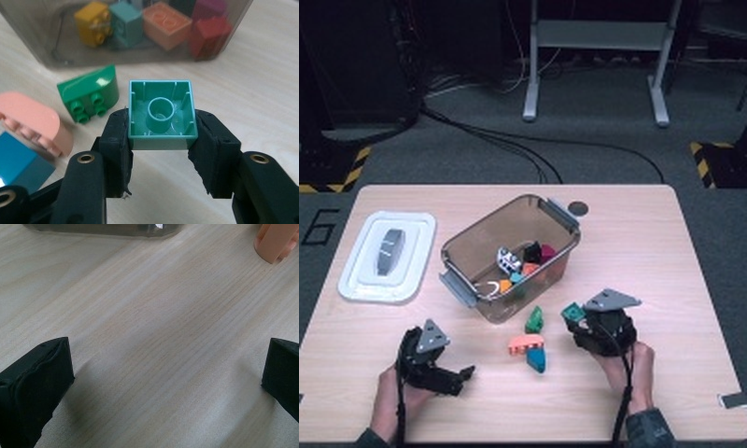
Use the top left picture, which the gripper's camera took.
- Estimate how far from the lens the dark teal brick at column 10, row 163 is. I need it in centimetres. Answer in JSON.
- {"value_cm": 12.0}
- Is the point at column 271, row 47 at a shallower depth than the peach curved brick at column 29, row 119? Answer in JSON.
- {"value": false}
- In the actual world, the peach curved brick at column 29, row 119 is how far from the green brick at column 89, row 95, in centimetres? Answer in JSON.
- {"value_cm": 4.4}
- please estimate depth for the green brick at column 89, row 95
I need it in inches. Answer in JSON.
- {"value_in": 6.0}
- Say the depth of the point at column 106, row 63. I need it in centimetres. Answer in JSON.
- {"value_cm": 20.0}
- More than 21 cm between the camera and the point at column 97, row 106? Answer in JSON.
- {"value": false}
